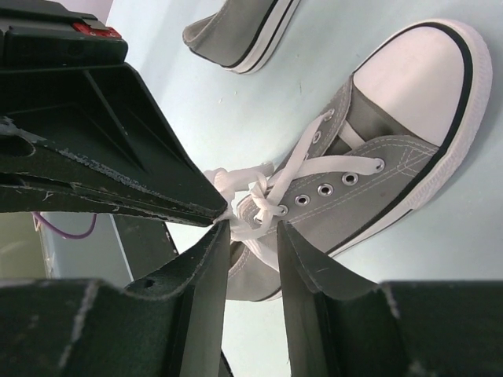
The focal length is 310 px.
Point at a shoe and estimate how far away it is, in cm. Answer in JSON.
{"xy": [395, 131], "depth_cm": 17.4}
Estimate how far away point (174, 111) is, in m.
0.42
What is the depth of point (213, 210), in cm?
13.7
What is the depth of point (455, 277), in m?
0.19
